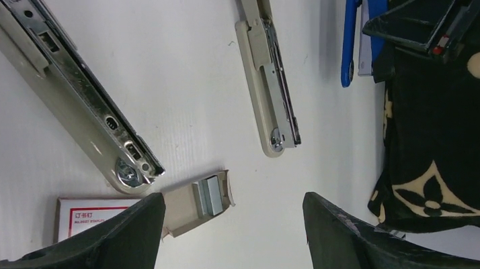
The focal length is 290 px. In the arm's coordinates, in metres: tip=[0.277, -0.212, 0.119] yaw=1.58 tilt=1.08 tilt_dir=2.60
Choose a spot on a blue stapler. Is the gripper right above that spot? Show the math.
Blue stapler: at (378, 41)
Where the gripper would land: (153, 185)
Gap right in the picture ≈ 0.271 m
Gap up in the picture ≈ 0.158 m
Picture right, in the arm's axes = (cos(yaw), sin(yaw)) = (cos(1.58), sin(1.58)) = (-0.009, 1.000)
Picture up, in the arm's axes = (-sin(yaw), cos(yaw)) = (-1.000, -0.009)
Move = gap right × picture right + gap up × picture up = 0.271 × (-0.009, 1.000) + 0.158 × (-1.000, -0.009) = (-0.160, 0.270) m
Target = tip + move = (0.277, -0.212) + (-0.160, 0.270) = (0.117, 0.058) m
Distance to move = √((-0.160)² + 0.270²) = 0.314 m
Lined up (within 0.02 m)? 0.314 ≥ 0.02, so no
